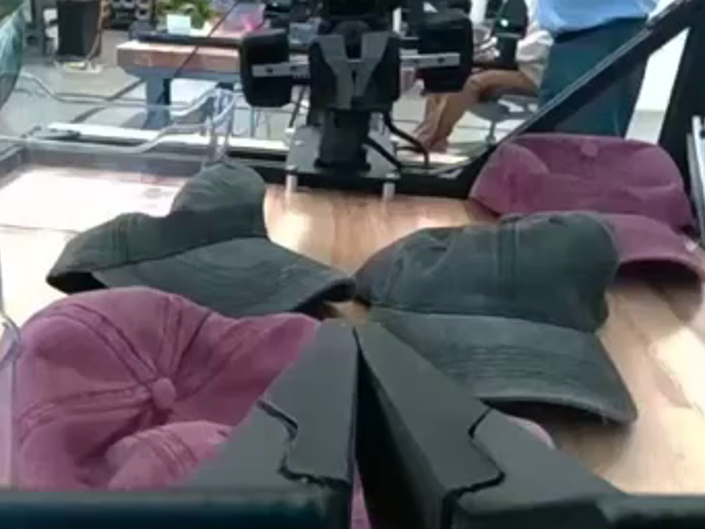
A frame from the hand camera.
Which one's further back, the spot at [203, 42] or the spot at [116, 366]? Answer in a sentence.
My answer is the spot at [203, 42].
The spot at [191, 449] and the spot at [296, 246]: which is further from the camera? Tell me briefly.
the spot at [296, 246]
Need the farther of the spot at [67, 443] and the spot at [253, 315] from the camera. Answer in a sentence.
The spot at [253, 315] is further.
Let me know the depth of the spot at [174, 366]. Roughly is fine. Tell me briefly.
Roughly 35 centimetres from the viewpoint.
